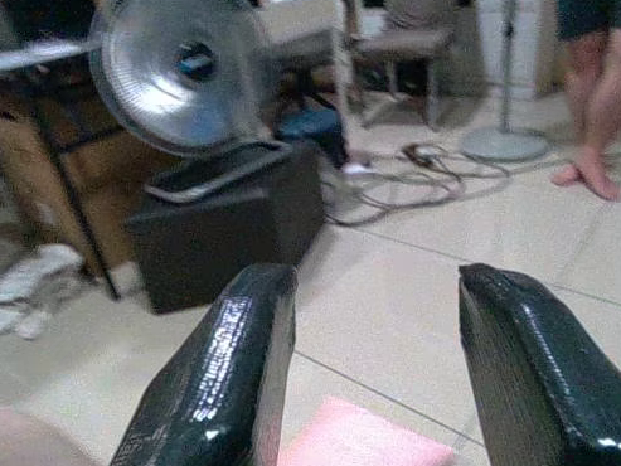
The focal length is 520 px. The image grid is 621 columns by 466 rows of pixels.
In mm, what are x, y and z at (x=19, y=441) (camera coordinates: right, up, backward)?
(-349, -251, -637)

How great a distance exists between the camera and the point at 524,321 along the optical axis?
7.0 centimetres

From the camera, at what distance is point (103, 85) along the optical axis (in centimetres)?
116.3

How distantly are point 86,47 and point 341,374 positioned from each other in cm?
96.7

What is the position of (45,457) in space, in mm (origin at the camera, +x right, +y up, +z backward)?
(-307, -262, -614)

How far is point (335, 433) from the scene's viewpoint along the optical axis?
33.78 inches

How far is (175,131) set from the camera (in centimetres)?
123.8

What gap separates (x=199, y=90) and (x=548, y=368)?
127.2cm

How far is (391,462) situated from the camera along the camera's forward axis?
32.03 inches

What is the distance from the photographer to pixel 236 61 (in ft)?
4.19

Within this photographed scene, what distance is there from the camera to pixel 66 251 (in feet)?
4.89

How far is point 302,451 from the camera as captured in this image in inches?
33.02

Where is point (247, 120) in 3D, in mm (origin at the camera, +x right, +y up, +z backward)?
(-159, 287, -1321)

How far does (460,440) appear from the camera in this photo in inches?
36.38
